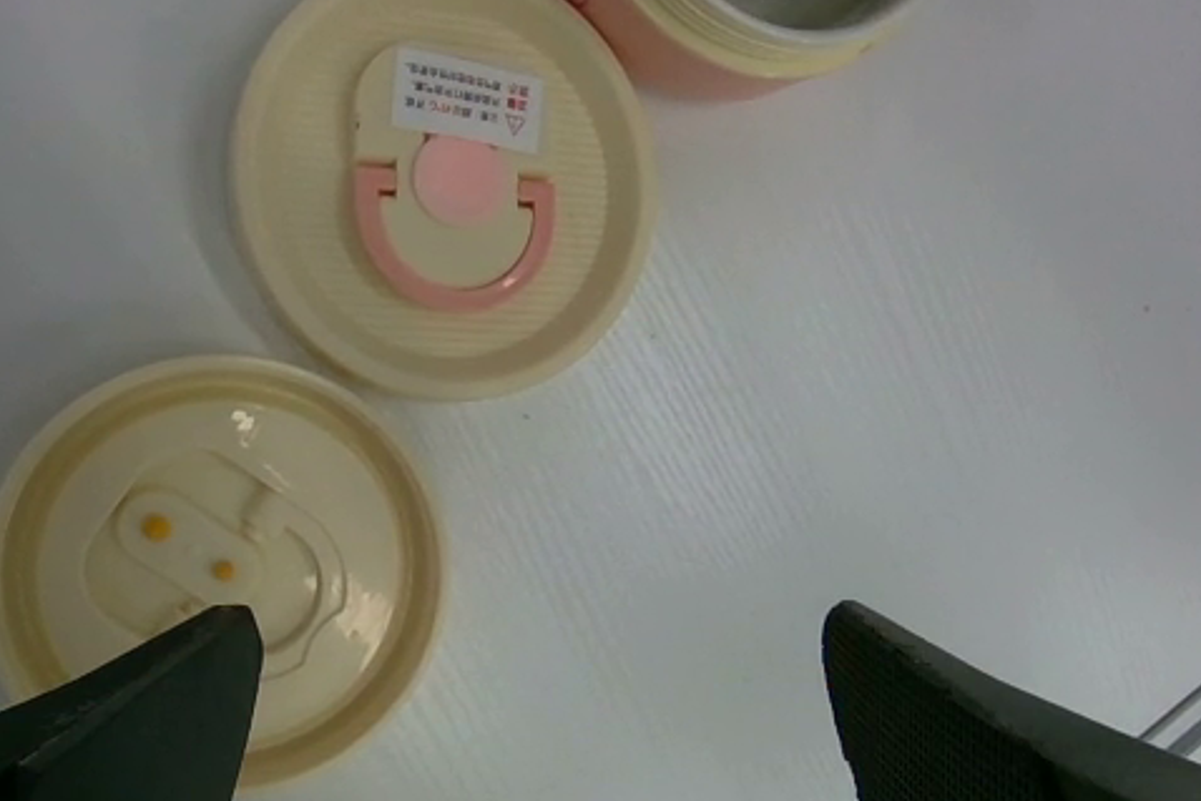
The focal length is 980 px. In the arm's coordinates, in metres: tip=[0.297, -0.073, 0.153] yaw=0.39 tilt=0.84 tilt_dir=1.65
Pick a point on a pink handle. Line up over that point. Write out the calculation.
Pink handle: at (375, 177)
Going straight down, the gripper lands at: (389, 536)
Gap right in the image ≈ -0.003 m
Gap up in the image ≈ 0.094 m
Image right, in the arm's axes = (cos(yaw), sin(yaw)) = (cos(0.39), sin(0.39)) = (0.925, 0.380)
Image up, in the arm's axes = (-sin(yaw), cos(yaw)) = (-0.380, 0.925)
Move = gap right × image right + gap up × image up = -0.003 × (0.925, 0.380) + 0.094 × (-0.380, 0.925) = (-0.038, 0.086) m
Target = tip + move = (0.297, -0.073) + (-0.038, 0.086) = (0.259, 0.013) m
Length of the move = √((-0.038)² + 0.086²) = 0.094 m
Lined up to begin with (within 0.02 m)? 0.094 ≥ 0.02, so no
